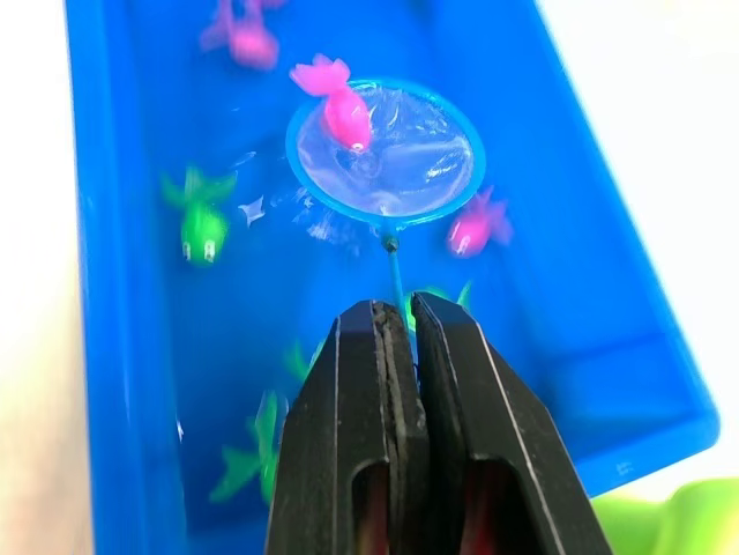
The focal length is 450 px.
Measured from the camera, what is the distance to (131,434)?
0.102 meters

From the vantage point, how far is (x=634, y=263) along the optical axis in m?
0.177

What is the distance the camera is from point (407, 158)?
0.174 m

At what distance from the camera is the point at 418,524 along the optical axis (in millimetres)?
62

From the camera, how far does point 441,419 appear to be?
6.4 centimetres

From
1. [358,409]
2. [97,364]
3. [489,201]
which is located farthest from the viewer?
[489,201]

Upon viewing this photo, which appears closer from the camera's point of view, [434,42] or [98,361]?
[98,361]

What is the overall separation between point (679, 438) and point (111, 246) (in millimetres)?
192

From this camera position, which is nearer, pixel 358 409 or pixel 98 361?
pixel 358 409

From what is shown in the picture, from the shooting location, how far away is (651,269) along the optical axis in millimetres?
172

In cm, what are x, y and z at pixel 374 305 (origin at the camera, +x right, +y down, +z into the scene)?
(0.1, 0.6, 8.7)

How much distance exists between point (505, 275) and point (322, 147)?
0.113m

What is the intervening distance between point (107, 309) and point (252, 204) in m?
0.097

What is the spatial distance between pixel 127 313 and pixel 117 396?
2.3 cm

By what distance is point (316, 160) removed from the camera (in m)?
0.167

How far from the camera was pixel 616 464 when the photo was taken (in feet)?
0.490

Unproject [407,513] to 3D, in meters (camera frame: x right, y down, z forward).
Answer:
(0.005, 0.033, 0.061)
